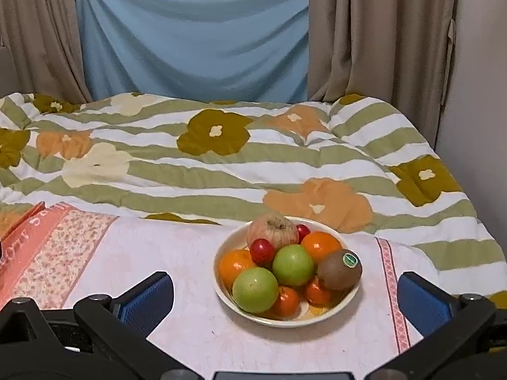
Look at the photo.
Compared with the right side of the image, does the left side show more or less of the kiwi?
1: more
2: less
2

To tow the kiwi further from the centre of the photo, which side of it should the rope be tied to, left or right?
1: right
2: left
1

